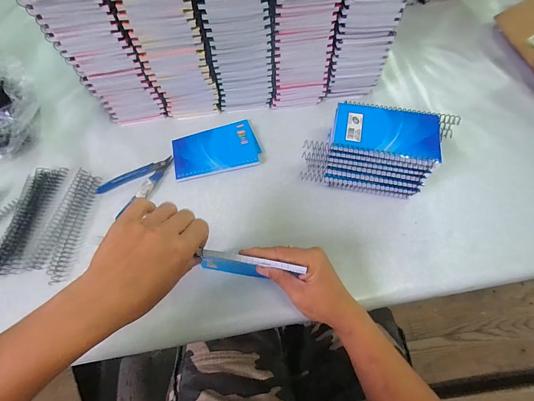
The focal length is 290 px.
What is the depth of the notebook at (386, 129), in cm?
37.2
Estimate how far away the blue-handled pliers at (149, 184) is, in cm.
43.8
